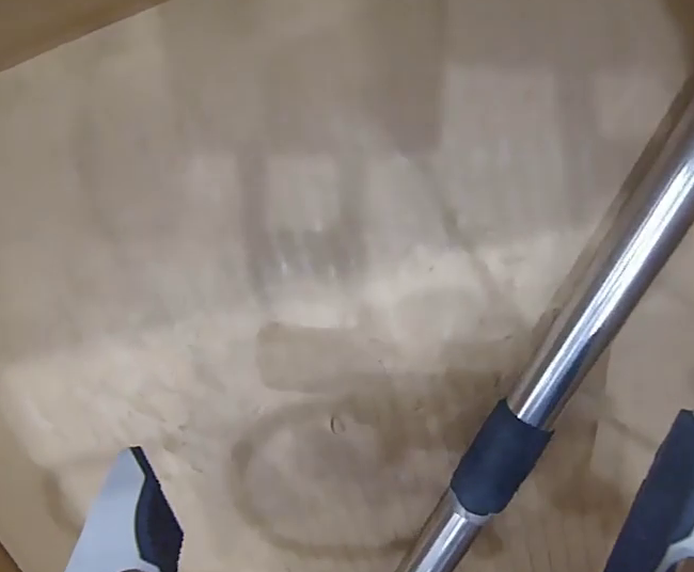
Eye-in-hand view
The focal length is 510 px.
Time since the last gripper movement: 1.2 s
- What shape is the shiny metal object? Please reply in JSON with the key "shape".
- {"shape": "cylinder"}
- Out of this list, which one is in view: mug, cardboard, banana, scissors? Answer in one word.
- Cardboard
- How far are the box floor @ (186, 282) and the shiny metal tube @ (645, 218) from each other in centimeters?
- ~12.7 centimetres
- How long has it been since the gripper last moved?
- It has been 1.2 s since the gripper last moved.
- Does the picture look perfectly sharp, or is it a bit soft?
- The picture looks a bit soft, with blurry detail in places.
